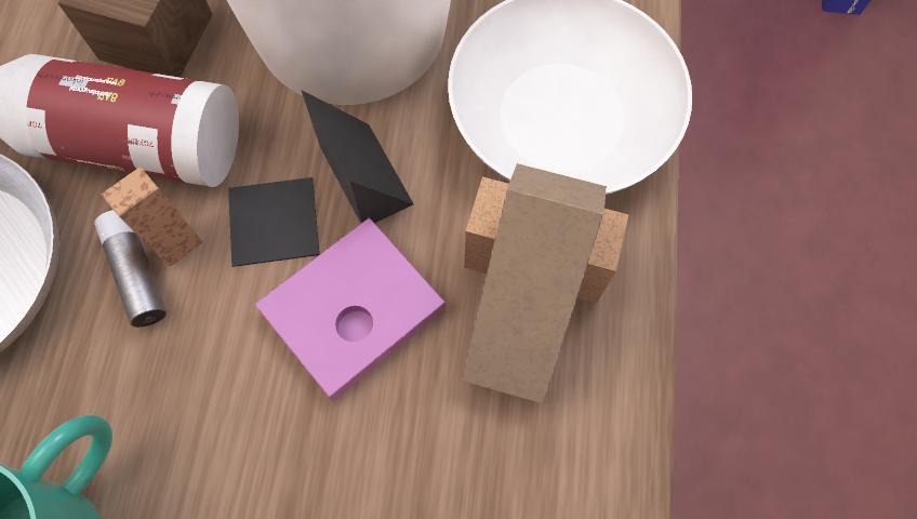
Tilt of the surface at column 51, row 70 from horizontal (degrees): 18 deg
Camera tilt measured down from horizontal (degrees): 69 deg
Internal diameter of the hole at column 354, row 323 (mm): 22 mm
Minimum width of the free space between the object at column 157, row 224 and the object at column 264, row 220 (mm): 17 mm
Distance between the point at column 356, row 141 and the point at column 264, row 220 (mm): 76 mm
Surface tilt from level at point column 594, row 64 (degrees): 34 deg
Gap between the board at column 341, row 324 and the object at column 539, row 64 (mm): 72 mm
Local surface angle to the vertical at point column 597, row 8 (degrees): 29 deg
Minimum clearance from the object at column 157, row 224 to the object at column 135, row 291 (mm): 4 mm
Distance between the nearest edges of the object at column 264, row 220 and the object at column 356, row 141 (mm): 14 mm
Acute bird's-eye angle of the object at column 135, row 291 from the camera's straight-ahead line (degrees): 28 deg
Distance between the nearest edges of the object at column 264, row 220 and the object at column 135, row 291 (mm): 43 mm
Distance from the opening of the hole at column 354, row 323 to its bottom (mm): 11 mm
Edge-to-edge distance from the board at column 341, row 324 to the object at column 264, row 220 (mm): 5 mm
